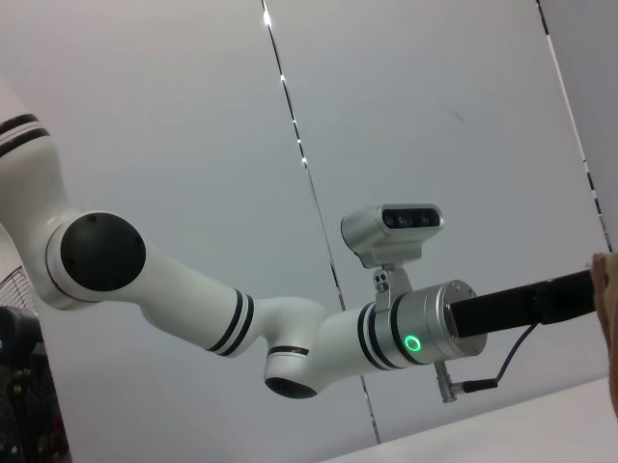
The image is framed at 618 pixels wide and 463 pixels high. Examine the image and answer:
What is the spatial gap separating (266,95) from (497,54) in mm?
357

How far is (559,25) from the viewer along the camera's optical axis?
87.9cm

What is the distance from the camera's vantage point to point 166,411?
0.838 metres

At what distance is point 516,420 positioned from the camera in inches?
32.78

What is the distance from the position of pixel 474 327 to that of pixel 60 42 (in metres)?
0.702

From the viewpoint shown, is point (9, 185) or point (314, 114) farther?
point (314, 114)

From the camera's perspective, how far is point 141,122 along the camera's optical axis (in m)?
0.844

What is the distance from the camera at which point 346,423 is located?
86.1cm

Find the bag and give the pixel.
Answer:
[608,300]

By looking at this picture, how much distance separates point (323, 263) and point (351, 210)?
9.0 centimetres

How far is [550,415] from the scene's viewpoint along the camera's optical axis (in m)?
0.818

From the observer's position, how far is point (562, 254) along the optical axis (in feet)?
2.922

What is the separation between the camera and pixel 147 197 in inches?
33.02

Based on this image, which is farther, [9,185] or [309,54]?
[309,54]

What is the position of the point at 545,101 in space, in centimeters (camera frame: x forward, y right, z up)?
(89.5, 34.8, 19.9)

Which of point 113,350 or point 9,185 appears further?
point 113,350

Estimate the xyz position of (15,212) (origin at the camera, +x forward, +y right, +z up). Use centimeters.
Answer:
(48.5, -24.6, 1.7)

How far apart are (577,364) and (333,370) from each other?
505mm
